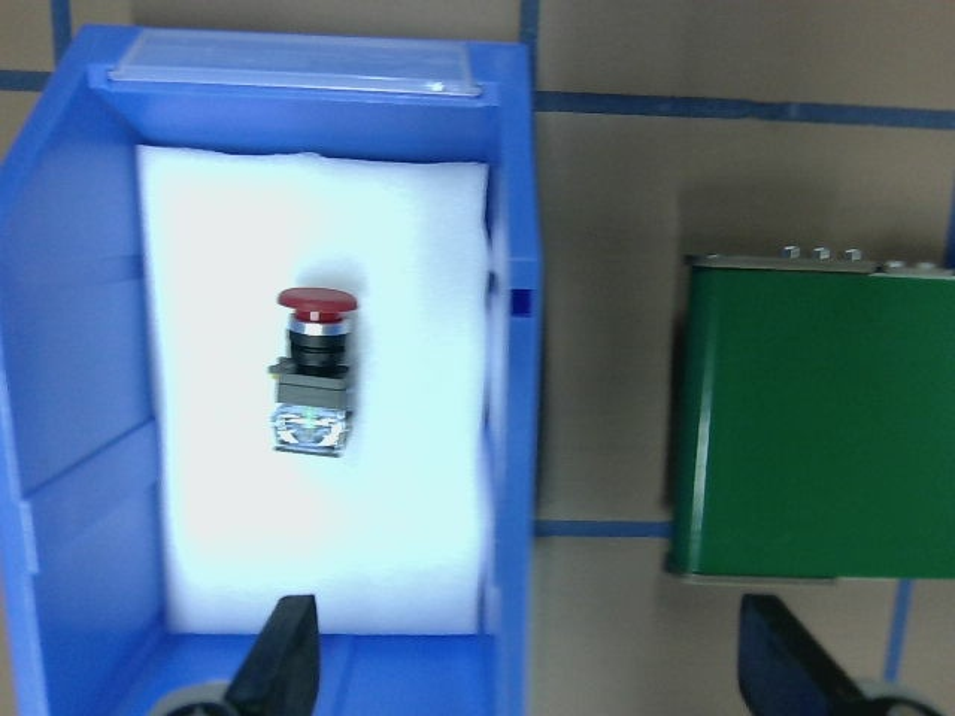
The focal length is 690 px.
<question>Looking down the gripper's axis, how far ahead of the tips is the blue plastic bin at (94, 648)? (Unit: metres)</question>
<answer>0.150 m</answer>
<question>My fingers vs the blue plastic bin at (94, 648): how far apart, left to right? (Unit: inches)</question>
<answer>left by 7.6 in</answer>
